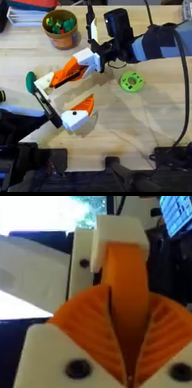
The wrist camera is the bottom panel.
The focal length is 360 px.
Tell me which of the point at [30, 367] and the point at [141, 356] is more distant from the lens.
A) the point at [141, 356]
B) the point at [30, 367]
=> A) the point at [141, 356]
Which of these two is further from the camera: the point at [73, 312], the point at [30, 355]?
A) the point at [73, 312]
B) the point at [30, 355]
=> A) the point at [73, 312]
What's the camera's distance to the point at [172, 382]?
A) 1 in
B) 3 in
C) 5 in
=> C) 5 in
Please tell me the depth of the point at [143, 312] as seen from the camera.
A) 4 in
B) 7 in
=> B) 7 in
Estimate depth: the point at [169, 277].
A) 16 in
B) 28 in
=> A) 16 in
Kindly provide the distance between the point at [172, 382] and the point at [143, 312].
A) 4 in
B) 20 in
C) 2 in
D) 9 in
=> C) 2 in
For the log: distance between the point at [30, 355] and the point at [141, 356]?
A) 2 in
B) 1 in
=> A) 2 in
